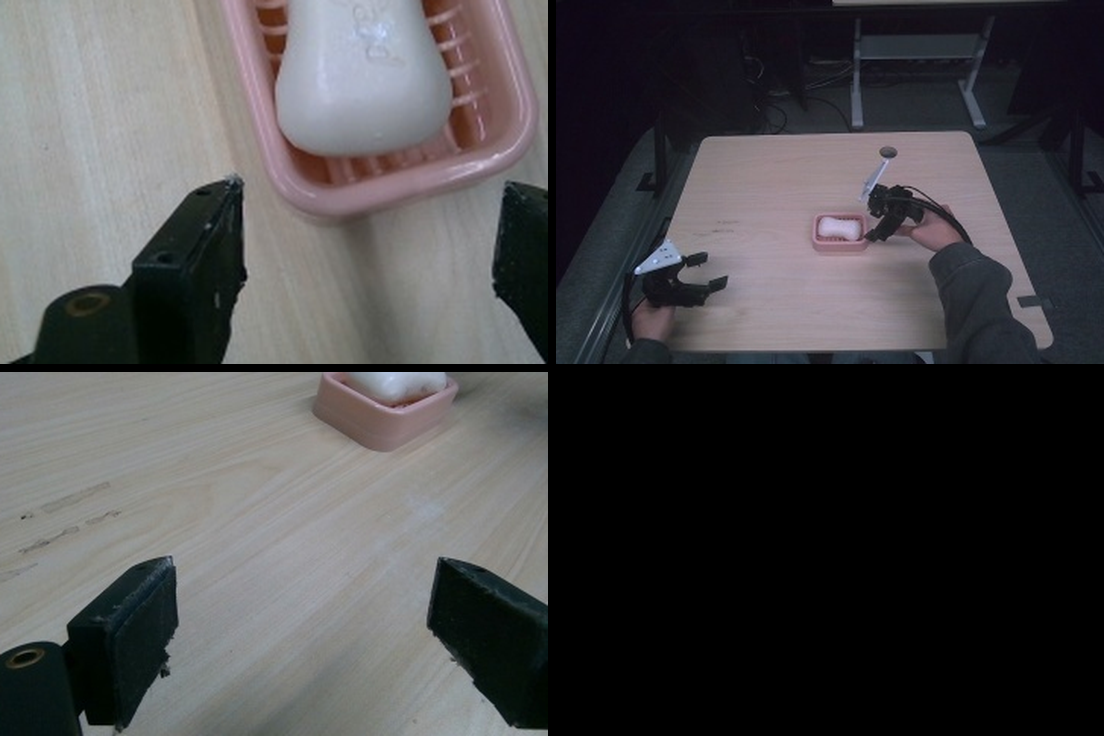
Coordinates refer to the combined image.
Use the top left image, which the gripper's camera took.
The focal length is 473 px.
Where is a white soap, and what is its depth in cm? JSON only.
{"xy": [360, 49], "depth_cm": 12.7}
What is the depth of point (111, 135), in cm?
17.1
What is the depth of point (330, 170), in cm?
14.5
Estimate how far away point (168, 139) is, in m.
0.171
